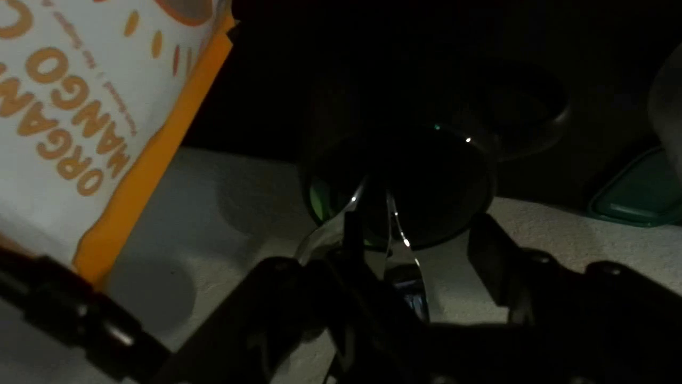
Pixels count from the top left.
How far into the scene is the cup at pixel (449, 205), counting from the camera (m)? 0.192 m
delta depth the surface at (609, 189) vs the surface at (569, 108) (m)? 0.136 m
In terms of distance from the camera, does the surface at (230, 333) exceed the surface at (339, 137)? nope
